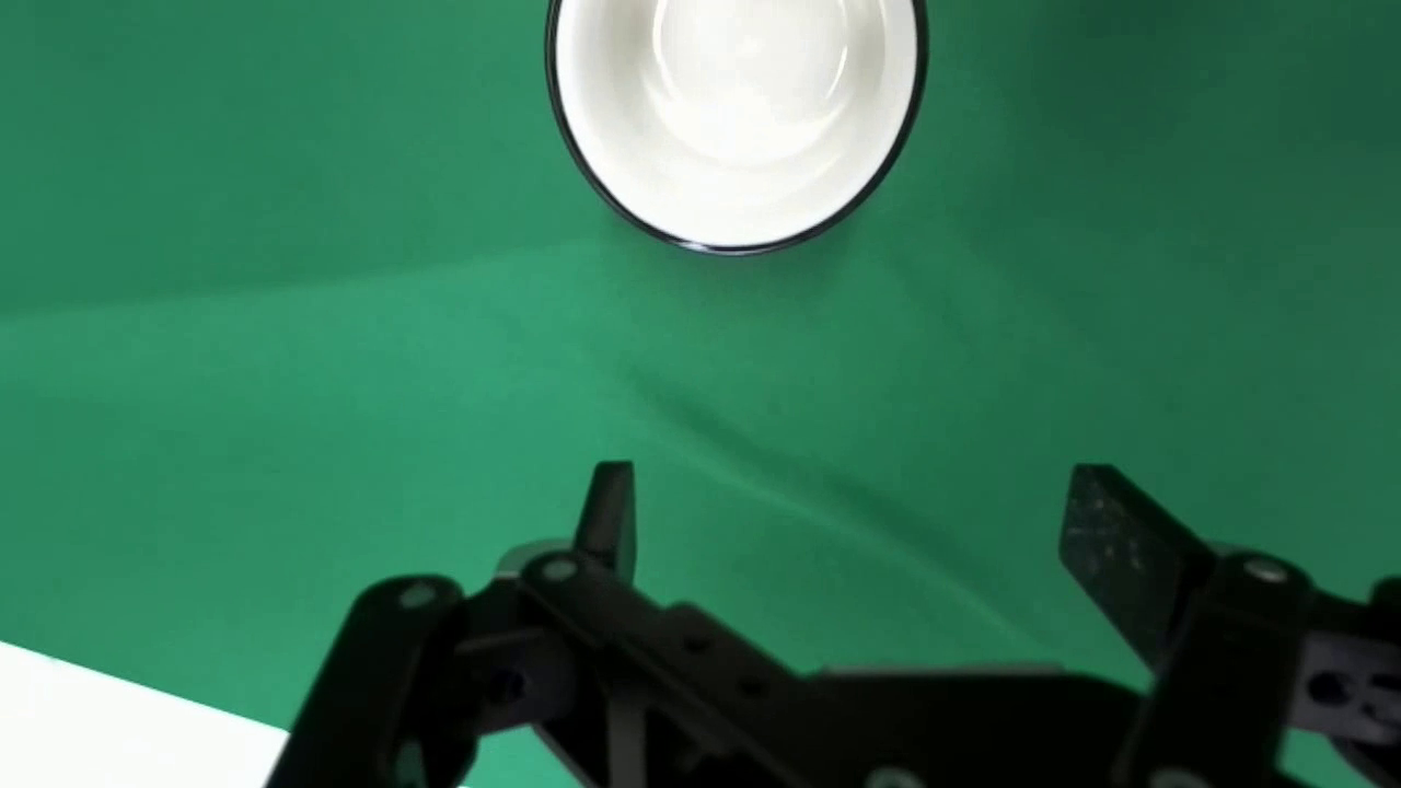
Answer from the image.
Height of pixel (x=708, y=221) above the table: 80 mm
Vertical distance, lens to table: 304 mm
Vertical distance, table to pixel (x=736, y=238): 83 mm
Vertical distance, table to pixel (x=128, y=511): 0 mm
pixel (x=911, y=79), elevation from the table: 88 mm
